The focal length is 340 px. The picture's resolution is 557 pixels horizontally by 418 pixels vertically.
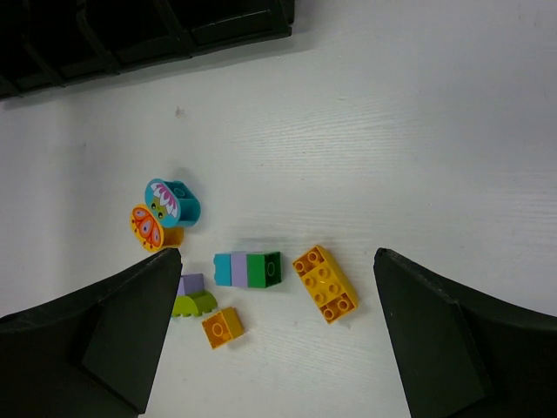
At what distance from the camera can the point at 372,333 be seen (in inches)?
11.56

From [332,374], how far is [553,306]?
0.18 meters

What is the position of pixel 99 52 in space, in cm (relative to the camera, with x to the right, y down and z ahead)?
(-20.8, -18.3, 40.2)

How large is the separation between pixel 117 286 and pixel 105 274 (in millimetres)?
423

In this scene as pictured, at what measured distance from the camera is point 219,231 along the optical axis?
1.235ft

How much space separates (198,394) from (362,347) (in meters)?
0.21

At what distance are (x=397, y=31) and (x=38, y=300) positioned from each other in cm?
63.4

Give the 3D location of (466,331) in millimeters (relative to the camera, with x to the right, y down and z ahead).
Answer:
(42, 27, 74)

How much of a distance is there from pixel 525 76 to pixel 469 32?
0.176 ft

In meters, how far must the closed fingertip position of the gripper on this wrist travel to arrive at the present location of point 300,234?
0.18

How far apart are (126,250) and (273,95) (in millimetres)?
279

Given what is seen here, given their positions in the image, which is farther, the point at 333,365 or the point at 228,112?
the point at 228,112

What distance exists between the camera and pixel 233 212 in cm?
36.8

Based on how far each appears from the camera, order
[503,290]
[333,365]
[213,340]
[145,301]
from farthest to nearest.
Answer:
[213,340] → [333,365] → [503,290] → [145,301]

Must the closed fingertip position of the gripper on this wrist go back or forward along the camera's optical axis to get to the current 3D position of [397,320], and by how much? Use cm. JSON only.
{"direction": "back", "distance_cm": 2.9}

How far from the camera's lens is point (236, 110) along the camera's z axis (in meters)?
0.37

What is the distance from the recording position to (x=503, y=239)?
25.0 centimetres

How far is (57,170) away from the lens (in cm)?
53.5

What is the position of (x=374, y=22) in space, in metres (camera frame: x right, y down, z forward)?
(0.087, -0.163, 0.300)

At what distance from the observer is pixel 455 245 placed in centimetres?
26.5

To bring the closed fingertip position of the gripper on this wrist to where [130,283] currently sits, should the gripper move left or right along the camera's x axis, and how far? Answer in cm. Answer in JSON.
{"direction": "left", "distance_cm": 4.4}

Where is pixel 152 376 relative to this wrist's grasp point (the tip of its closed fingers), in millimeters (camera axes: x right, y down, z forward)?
(-42, 37, -32)

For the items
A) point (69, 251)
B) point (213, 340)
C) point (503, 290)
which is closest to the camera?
point (503, 290)

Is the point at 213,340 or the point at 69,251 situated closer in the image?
the point at 213,340

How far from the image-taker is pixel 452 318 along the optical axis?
0.263 ft

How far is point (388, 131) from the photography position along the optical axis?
0.29 m
